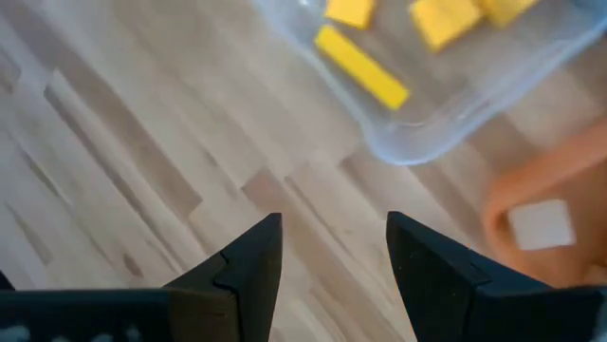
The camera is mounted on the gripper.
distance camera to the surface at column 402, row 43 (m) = 0.23
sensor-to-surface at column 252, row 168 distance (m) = 0.29
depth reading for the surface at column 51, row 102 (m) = 0.37
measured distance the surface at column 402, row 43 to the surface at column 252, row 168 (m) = 0.17
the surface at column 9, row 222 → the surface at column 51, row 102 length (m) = 0.23
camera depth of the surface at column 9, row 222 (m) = 0.45
